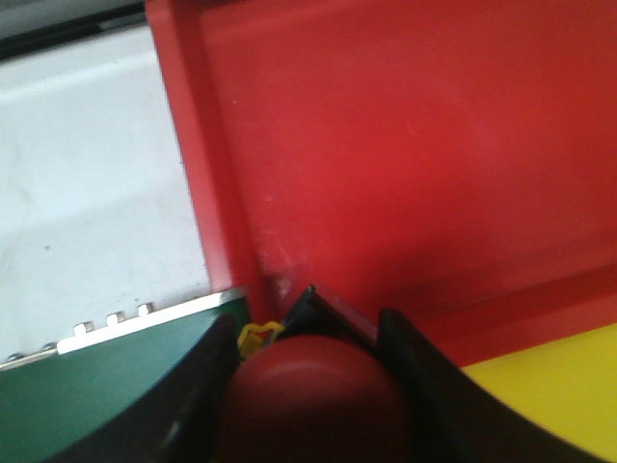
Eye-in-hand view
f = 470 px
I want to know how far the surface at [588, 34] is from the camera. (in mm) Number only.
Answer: 292
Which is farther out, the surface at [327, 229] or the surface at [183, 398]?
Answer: surface at [327, 229]
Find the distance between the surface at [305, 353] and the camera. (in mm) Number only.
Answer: 89
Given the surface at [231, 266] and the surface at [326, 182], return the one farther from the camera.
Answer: surface at [326, 182]
